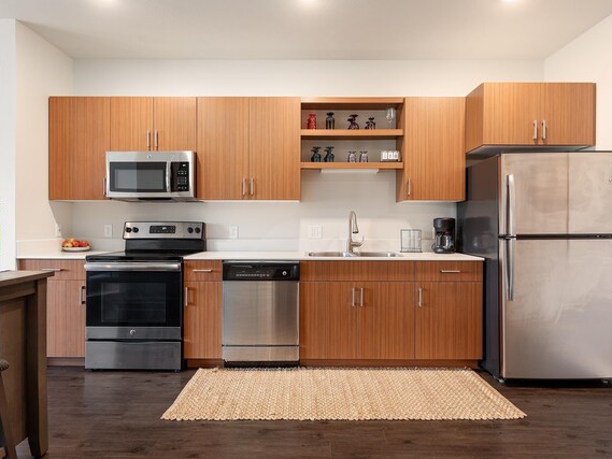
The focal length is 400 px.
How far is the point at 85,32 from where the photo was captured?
3.19m

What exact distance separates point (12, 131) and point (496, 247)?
12.1 feet

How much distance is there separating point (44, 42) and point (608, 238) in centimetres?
457

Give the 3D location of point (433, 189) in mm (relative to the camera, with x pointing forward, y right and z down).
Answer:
(3399, 1070, -333)

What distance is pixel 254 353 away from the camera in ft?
10.1

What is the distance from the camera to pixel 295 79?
370 cm

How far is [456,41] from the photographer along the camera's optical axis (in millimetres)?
3330

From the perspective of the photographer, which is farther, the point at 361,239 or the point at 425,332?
the point at 361,239

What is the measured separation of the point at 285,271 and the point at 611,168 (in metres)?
2.37

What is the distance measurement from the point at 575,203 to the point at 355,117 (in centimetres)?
183

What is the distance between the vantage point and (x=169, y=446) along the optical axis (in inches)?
79.8

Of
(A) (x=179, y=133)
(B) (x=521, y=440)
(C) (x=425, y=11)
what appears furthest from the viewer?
(A) (x=179, y=133)

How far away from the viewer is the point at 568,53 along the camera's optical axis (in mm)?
3387

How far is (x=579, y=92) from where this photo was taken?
10.2 ft

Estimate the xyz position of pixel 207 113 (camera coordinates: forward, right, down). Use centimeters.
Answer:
(340, -84, -98)

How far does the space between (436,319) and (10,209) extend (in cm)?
333

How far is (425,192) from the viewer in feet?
11.2

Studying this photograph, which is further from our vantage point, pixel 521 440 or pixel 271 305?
pixel 271 305

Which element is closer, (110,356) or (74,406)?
(74,406)

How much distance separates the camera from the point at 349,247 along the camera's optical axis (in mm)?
3547

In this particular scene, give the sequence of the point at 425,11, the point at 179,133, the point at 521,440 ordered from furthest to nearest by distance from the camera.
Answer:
the point at 179,133
the point at 425,11
the point at 521,440

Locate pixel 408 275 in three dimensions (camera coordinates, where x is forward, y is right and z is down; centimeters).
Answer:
(311, 78, 35)

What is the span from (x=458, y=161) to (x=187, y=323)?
255 centimetres
